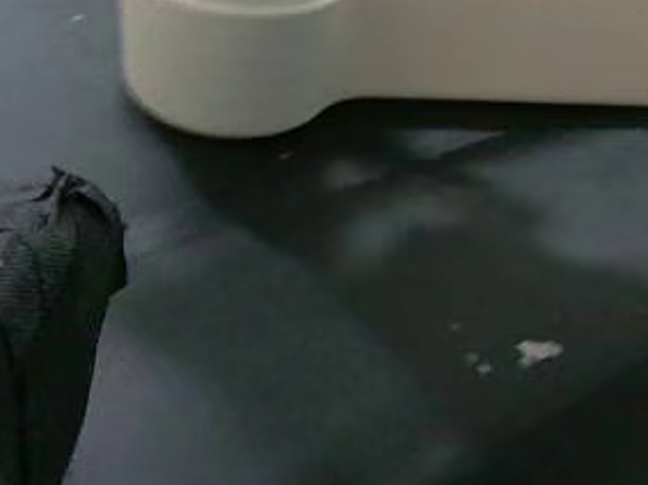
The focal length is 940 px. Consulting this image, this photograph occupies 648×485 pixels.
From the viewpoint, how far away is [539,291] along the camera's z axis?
19.8 centimetres

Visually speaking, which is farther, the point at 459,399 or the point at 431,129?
the point at 431,129

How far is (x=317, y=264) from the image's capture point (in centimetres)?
19.6

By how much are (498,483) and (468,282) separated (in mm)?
43

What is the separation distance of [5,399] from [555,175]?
17.6 cm

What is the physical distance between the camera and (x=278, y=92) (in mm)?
211

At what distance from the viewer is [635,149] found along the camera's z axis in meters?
0.24

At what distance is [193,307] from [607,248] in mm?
93

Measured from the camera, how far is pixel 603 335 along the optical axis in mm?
192

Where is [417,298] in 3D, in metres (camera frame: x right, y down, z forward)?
(0.019, 0.011, 0.192)

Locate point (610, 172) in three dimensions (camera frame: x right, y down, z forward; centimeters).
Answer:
(7.1, -1.8, 23.1)

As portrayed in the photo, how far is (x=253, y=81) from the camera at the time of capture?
0.21 metres

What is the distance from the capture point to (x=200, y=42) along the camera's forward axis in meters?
0.20

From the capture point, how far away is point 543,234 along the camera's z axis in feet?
0.69

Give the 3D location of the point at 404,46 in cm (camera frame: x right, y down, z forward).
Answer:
(1.9, -4.8, 22.3)

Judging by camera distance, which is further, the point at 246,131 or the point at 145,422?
the point at 246,131

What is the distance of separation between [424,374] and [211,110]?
0.253ft

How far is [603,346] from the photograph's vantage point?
0.19 metres

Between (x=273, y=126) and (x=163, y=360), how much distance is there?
0.07 metres

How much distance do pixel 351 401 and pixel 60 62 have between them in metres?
0.12

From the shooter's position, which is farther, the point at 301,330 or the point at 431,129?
the point at 431,129
